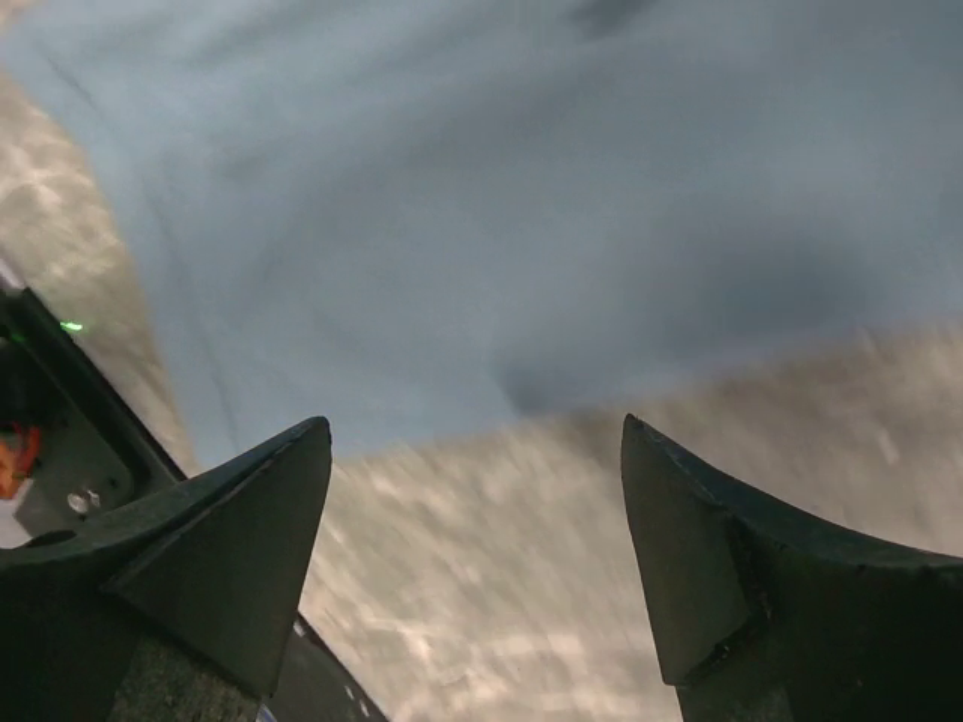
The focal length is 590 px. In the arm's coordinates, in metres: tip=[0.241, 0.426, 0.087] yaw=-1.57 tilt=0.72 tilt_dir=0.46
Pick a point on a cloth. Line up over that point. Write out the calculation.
Cloth: at (413, 218)
Spot straight below the gripper: (551, 365)
Error right in the image ≈ -0.052 m
Error up in the image ≈ 0.051 m
Image right, in the arm's axes = (cos(yaw), sin(yaw)) = (cos(-1.57), sin(-1.57)) = (0.001, -1.000)
Image up, in the arm's axes = (-sin(yaw), cos(yaw)) = (1.000, 0.001)
Move = error right × image right + error up × image up = -0.052 × (0.001, -1.000) + 0.051 × (1.000, 0.001) = (0.051, 0.052) m
Target = tip + move = (0.241, 0.426) + (0.051, 0.052) = (0.292, 0.478) m
Distance to move = √(0.051² + 0.052²) = 0.073 m
Lined up to begin with (within 0.02 m)? 0.073 ≥ 0.02, so no
